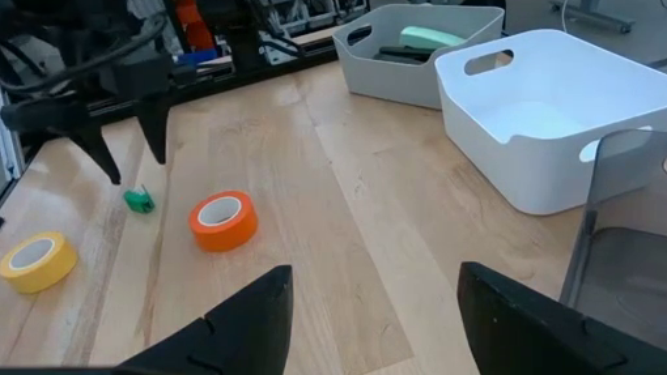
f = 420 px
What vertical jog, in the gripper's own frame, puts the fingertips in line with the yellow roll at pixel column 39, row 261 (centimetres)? Go 13.0 centimetres down.
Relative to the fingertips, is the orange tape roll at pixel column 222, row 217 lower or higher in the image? The orange tape roll at pixel column 222, row 217 is higher in the image.
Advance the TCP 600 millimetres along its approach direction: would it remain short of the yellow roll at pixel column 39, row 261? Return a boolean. false
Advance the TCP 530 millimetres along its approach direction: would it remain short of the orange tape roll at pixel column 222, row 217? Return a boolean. false
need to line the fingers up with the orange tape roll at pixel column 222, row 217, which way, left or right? Left, I think.
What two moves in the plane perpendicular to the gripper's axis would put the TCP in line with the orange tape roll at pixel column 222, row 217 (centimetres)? Move 11.7 centimetres left and 9.8 centimetres down.
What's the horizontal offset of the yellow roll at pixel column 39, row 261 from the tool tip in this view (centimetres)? It comes to 28.4 centimetres left.
